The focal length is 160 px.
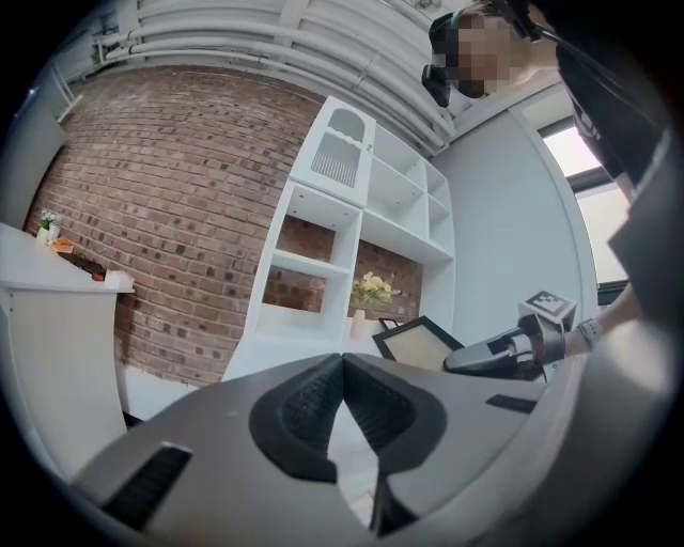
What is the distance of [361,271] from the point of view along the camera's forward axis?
3.038ft

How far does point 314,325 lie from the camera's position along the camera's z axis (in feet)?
2.202

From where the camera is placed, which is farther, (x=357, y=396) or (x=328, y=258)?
(x=328, y=258)

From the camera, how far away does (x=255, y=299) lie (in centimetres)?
40.2

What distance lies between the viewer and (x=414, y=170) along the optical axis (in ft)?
3.031

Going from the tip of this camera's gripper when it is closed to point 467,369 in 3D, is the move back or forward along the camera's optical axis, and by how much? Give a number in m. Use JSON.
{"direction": "forward", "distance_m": 0.022}

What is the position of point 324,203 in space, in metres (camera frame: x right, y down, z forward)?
(-0.064, -0.251, 0.565)

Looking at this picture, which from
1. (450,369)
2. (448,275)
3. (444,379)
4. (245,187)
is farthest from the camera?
(448,275)

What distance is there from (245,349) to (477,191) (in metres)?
1.749

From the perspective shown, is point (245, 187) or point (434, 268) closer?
point (245, 187)

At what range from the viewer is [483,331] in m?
0.829

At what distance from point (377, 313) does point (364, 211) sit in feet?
2.018

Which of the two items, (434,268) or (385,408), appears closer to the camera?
(385,408)

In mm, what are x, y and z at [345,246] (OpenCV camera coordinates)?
(15, -99, 620)

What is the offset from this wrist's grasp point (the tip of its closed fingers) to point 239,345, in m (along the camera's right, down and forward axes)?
(-0.229, 0.108, 0.189)

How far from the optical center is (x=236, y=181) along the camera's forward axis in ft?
2.165

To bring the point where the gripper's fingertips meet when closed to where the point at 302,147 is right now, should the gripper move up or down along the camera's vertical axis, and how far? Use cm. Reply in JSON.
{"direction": "up", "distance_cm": 50.4}

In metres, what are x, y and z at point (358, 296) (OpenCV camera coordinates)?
(0.078, 0.117, 0.748)

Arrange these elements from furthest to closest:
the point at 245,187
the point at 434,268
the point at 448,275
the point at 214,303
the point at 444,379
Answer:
the point at 434,268, the point at 448,275, the point at 245,187, the point at 214,303, the point at 444,379

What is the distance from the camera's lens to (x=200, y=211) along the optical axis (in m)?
0.576

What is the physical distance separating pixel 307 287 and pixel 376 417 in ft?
2.383

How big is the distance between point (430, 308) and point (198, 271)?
126.5cm

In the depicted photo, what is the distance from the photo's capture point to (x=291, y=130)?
81.3 centimetres

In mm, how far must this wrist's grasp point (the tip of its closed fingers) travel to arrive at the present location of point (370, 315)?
852

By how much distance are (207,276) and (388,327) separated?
891 millimetres

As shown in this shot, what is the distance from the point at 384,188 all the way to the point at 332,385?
0.973 m

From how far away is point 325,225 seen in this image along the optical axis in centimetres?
74.0
